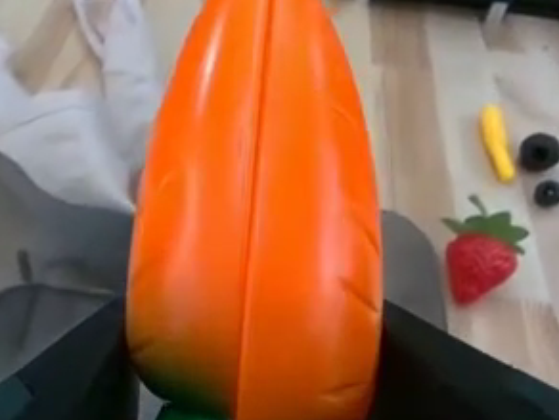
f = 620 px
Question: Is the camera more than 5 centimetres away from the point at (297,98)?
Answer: Yes.

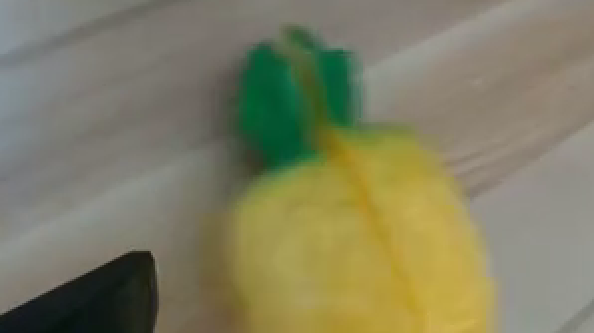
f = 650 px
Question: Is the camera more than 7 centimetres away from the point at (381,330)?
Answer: Yes.

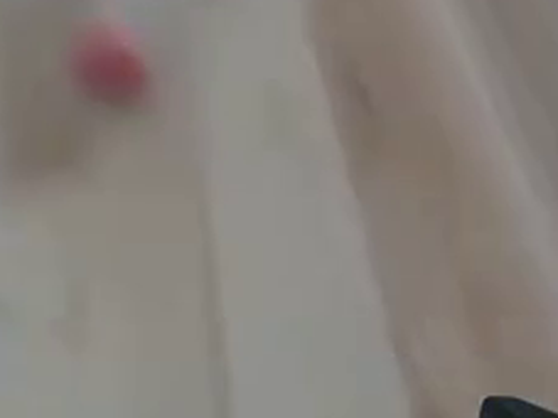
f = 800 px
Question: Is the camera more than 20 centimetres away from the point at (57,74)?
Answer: Yes.

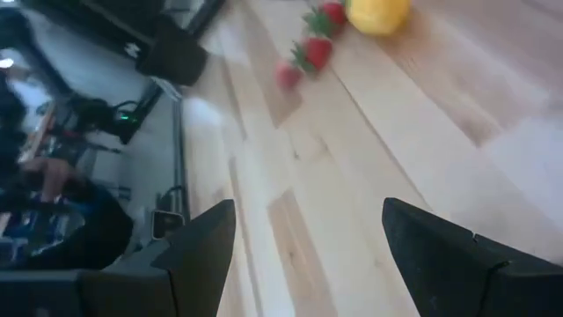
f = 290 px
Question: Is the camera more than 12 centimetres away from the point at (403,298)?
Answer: Yes.

